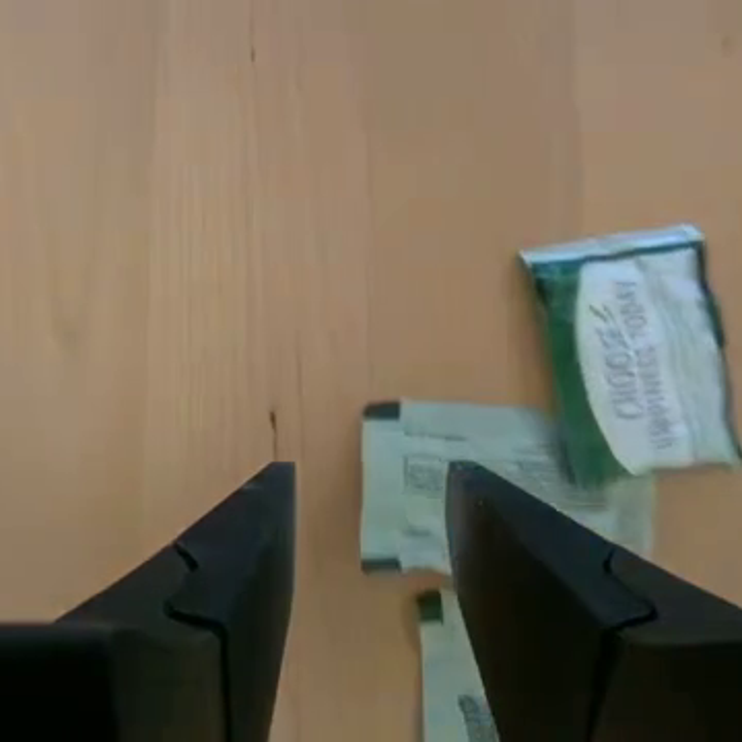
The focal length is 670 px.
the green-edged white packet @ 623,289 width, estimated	3.8 cm
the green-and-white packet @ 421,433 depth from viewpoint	13.6 cm
